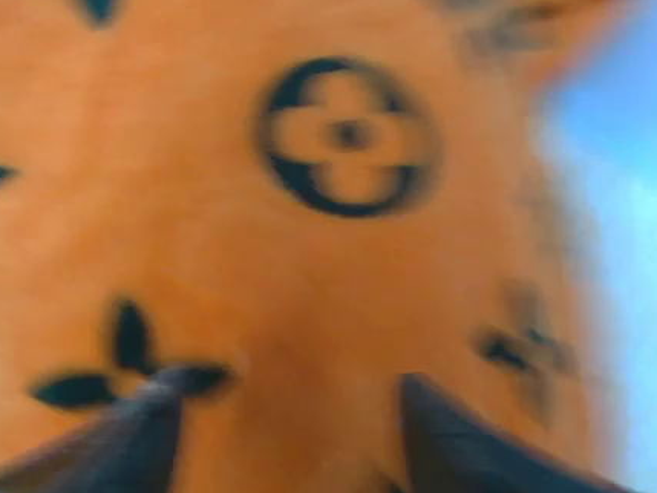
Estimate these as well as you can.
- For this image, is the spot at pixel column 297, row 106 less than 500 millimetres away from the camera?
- Yep.
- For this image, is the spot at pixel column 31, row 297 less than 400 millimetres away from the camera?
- Yep.
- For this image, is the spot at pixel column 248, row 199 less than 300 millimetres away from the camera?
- Yep.
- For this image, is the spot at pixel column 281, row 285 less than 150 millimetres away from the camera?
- Nope.
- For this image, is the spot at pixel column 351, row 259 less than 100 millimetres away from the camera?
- Nope.
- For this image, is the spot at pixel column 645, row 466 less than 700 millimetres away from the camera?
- Yep.
